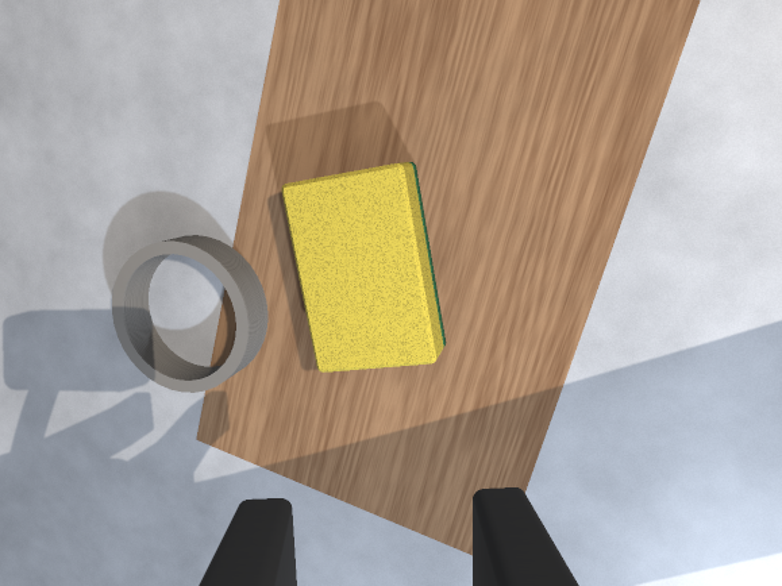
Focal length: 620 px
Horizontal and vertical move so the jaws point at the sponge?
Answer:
0.2 inches left and 0.3 inches up, then it's aligned.
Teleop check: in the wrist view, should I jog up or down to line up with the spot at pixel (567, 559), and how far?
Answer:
Estimate: 6.3 inches down.
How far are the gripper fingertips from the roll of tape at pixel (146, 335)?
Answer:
12.6 inches away.
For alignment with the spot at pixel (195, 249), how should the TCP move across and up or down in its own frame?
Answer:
Shift it 4.0 inches left and 0.5 inches up.
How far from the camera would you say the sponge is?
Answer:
Roughly 12.4 inches.
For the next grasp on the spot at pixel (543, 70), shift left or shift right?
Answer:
Confirmed: right.
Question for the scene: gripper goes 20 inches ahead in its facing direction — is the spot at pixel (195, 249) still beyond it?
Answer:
No
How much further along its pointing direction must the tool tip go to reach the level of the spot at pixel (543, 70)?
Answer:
Still 8.6 inches.
